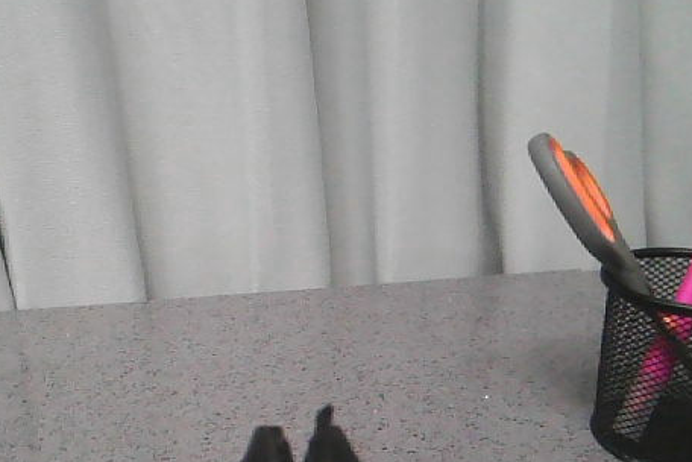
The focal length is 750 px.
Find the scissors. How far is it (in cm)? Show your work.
Location: (578, 196)
Opposite edges: (542, 134), (634, 290)
Size in pixels = √((634 - 542)² + (290 - 134)²) = 181 px
True size ≈ 9.1 cm
Distance = focal length × true size / size in pixels = 750 × 9.1 / 181 = 37.7 cm
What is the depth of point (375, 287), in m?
0.642
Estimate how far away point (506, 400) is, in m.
0.464
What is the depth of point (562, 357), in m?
0.512
